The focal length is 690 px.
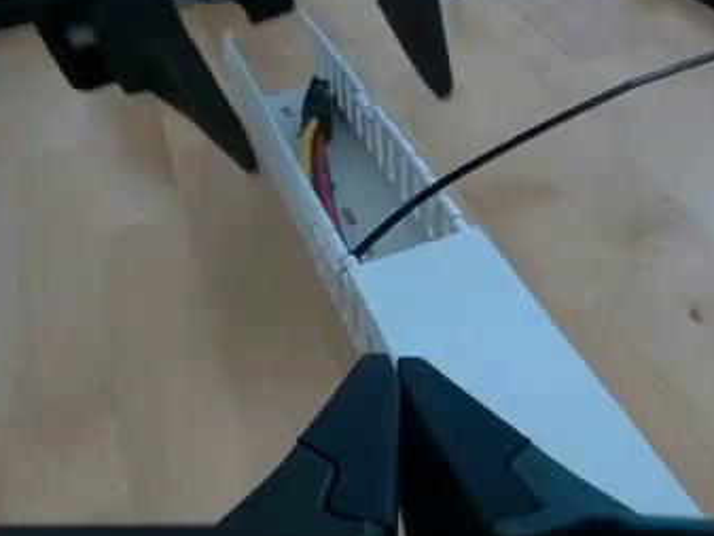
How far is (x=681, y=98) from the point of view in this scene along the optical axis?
0.377 metres

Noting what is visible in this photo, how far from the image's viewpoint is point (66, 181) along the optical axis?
37.8 centimetres

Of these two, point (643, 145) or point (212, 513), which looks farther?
point (643, 145)

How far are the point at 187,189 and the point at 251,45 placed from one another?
0.150m

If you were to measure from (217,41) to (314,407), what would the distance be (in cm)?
30.8

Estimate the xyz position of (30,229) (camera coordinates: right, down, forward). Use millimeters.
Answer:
(-168, -20, 351)

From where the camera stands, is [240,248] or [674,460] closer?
[674,460]

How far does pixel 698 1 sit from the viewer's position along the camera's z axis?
448 mm

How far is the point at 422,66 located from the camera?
0.928ft

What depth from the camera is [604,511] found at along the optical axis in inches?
2.41

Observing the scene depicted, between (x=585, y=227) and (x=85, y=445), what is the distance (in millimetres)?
229

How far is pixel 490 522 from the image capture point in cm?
6.1

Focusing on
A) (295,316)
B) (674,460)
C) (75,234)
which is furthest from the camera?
(75,234)

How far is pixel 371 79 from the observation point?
42.1 cm

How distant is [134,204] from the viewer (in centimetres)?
35.9

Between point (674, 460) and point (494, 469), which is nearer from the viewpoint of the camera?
point (494, 469)

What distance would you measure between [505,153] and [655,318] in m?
0.119

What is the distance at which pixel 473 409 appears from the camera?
8.5cm

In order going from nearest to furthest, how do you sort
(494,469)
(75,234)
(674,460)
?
(494,469), (674,460), (75,234)

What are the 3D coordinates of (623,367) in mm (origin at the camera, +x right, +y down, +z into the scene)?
(99, 37, 264)

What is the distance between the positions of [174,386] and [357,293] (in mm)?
90

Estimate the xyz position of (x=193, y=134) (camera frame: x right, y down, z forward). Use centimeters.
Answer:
(-9.4, -7.7, 39.8)

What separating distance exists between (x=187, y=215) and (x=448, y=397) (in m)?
0.280
